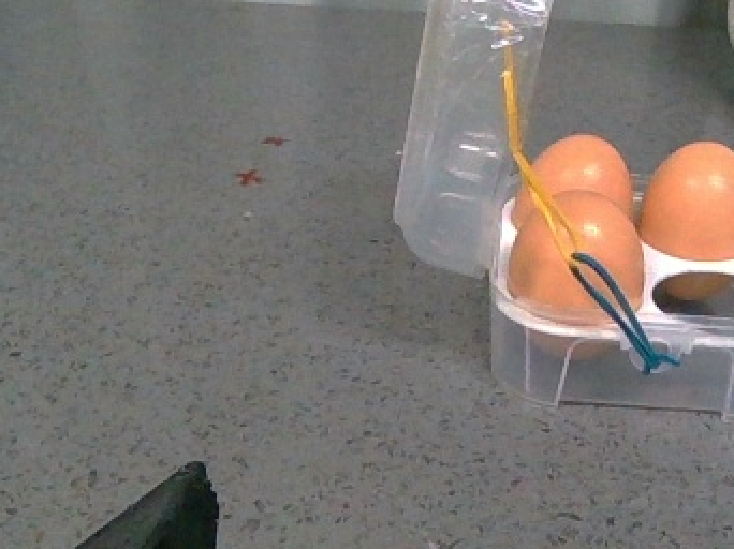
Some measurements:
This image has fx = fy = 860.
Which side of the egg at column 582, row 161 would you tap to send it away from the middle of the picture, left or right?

left

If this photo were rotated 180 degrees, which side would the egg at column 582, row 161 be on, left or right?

left

